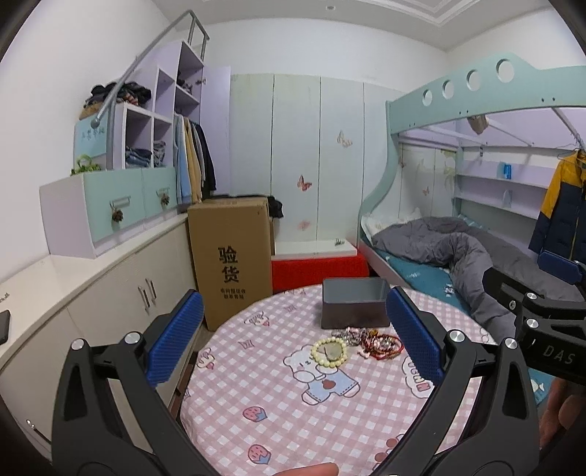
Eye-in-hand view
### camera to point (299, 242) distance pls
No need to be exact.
Roughly 193 cm.

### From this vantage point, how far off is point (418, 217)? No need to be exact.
I'd say 196 cm.

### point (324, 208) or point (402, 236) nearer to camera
Point (402, 236) is nearer.

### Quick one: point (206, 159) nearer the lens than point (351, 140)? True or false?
True

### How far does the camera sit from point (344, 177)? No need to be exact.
About 189 cm.

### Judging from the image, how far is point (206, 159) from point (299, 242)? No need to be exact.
roughly 102 cm

